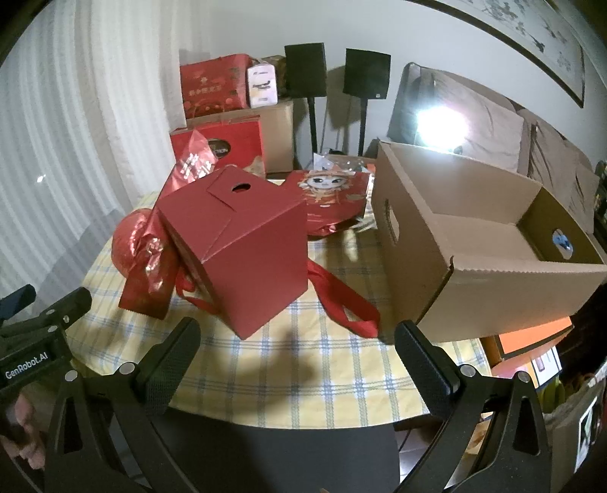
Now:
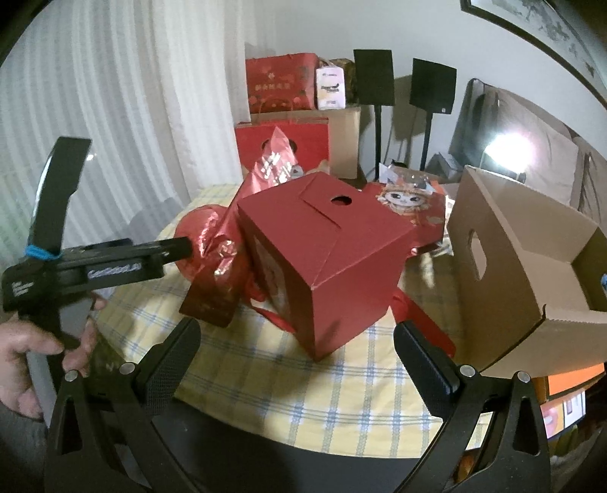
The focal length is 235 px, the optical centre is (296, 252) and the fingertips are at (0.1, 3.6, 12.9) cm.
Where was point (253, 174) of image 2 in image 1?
[173, 176]
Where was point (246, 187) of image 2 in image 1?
[167, 188]
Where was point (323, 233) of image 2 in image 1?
[219, 217]
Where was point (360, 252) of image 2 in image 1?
[248, 228]
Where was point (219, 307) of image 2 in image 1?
[153, 300]
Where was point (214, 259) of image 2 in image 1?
[143, 256]
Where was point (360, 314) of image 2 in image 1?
[276, 290]
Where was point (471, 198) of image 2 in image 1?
[384, 170]
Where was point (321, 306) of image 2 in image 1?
[223, 281]
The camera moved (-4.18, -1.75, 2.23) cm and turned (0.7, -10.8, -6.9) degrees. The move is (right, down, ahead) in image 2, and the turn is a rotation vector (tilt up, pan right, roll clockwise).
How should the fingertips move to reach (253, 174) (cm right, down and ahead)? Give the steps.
Same point in image 1: (173, 176)
Lens distortion: too large to triangulate
Depth: about 25.0 cm
Right of the camera: about -4.9 cm
Down from the camera: about -8.7 cm
Offset = (right, down, depth) - fingertips = (-4.9, -8.7, 25.0) - (0.1, 3.6, 12.9) = (-5.0, -12.3, 12.1) cm
Between the fingers? no
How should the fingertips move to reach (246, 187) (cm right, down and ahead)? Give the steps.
Same point in image 1: (167, 188)
Lens distortion: too large to triangulate
Depth: about 24.4 cm
Right of the camera: about -5.5 cm
Down from the camera: about -7.1 cm
Offset = (right, down, depth) - fingertips = (-5.5, -7.1, 24.4) - (0.1, 3.6, 12.9) = (-5.6, -10.7, 11.5) cm
Between the fingers? no
